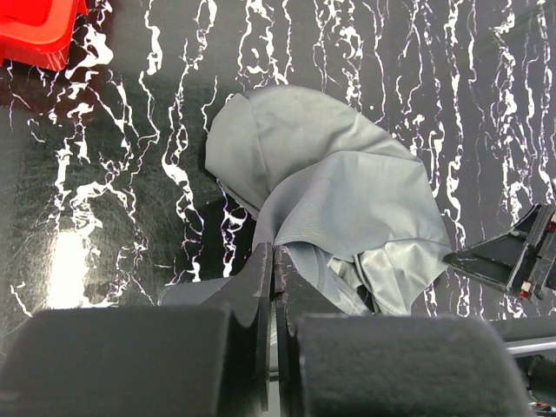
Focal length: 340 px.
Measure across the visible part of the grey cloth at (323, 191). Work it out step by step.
Actual size ≈ 33.4 cm
Edges: (216, 117), (439, 273)
Size in pixels = √((439 - 216)² + (273 - 117)²) = 272 px
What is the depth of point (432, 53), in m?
0.49
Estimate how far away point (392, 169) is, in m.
0.42
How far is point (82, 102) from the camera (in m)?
0.32
